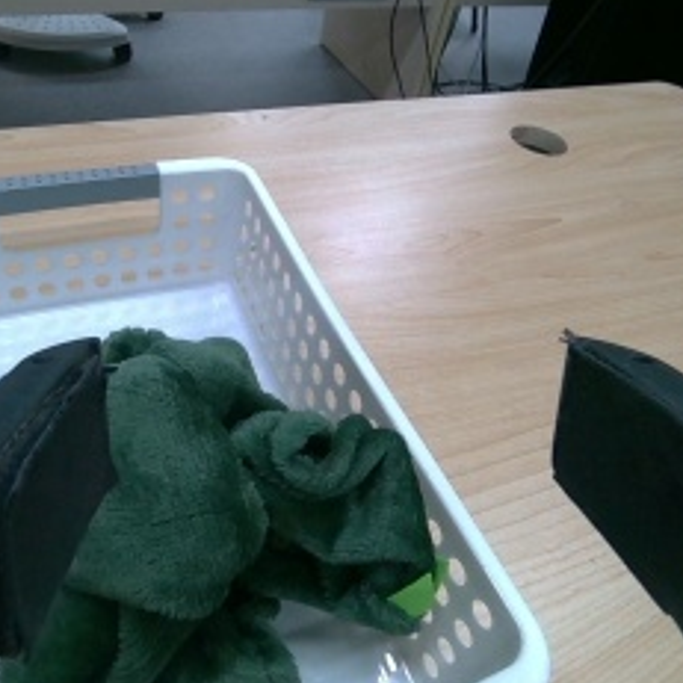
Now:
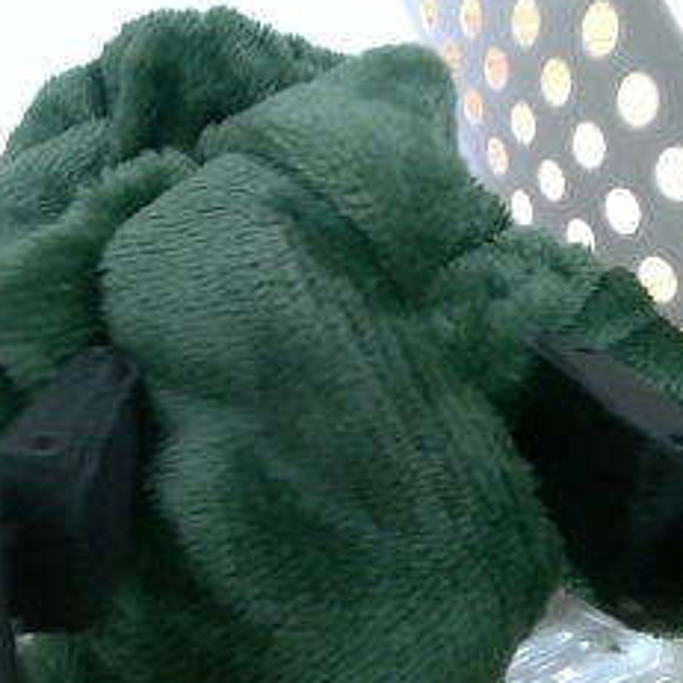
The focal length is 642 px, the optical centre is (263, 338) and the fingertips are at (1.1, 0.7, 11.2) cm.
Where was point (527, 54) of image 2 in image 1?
[306, 363]
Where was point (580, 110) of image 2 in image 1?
[325, 383]
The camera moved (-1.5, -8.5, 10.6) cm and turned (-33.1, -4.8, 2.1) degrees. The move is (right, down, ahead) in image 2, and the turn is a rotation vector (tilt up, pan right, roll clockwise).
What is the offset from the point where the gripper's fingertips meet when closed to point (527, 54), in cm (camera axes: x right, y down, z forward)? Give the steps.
Same point in image 1: (306, 363)
Lens distortion: small
Without the rotation = (306, 363) rotated by (33.1, 4.8, -2.1) degrees = (367, -51)
Parallax in x = 367 - 527 = -160 px
Pixels from centre = 367 - 263 = 104 px
Depth = (focal length * move right - pixels from centre * move ahead) / parallax = (642 * (-1.5) - 104 * 10.6) / (-160) = (-963 - 1102.4) / (-160) = -2065.4 / (-160) = 12.9 cm
Right of the camera = (x - centre x) * depth / focal length = (527 - 263) * 12.9 / 642 = 5.3 cm
Down from the camera = (y - centre y) * depth / focal length = (54 - 338) * 12.9 / 642 = -5.7 cm
From the fingertips = (right, down, depth) - fingertips = (5.3, -5.7, 12.9) - (1.1, 0.7, 11.2) = (4.2, -6.4, 1.7) cm
Would closing now pinch that exact spot? no
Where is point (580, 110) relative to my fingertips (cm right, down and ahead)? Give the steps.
Same point in image 1: (325, 383)
Lens distortion: small
Without the rotation = (325, 383) rotated by (33.1, 4.8, -2.1) degrees = (389, -26)
Parallax in x = 389 - 580 = -191 px
Pixels from centre = 389 - 263 = 126 px
Depth = (focal length * move right - pixels from centre * move ahead) / parallax = (642 * (-1.5) - 126 * 10.6) / (-191) = (-963 - 1335.6) / (-191) = -2298.6 / (-191) = 12.0 cm
Right of the camera = (x - centre x) * depth / focal length = (580 - 263) * 12.0 / 642 = 5.9 cm
Down from the camera = (y - centre y) * depth / focal length = (110 - 338) * 12.0 / 642 = -4.3 cm
From the fingertips = (right, down, depth) - fingertips = (5.9, -4.3, 12.0) - (1.1, 0.7, 11.2) = (4.8, -5.0, 0.8) cm
Would closing now pinch that exact spot? no
